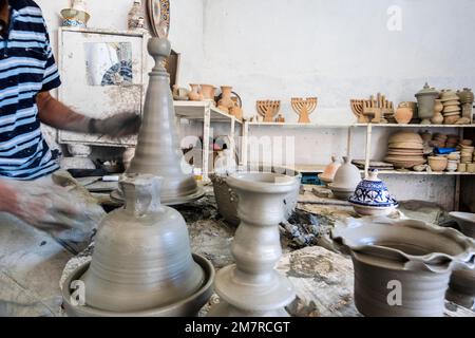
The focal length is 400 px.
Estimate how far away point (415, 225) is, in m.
0.893
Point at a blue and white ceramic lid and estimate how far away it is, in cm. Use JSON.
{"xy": [373, 192], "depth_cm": 140.3}
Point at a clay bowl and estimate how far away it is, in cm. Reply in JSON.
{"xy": [160, 312], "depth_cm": 68.9}
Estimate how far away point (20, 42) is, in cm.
147.4
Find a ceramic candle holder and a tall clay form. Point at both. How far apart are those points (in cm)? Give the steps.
Ceramic candle holder: at (255, 249), depth ≈ 71.9 cm
Tall clay form: at (164, 135), depth ≈ 122.4 cm
Gap in the image plane ≈ 35.4 cm
Depth gap = 122.4 - 71.9 = 50.5 cm
Distance = √(gap in the image plane² + depth gap²) = √(35.4² + 50.5²) = 61.7 cm
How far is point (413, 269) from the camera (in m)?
0.712
